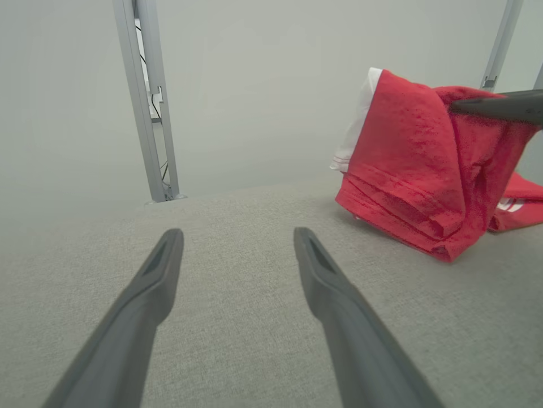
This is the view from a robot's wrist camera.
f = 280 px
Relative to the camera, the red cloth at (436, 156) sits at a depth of 10.1 in.
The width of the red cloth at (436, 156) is 5.6 in.
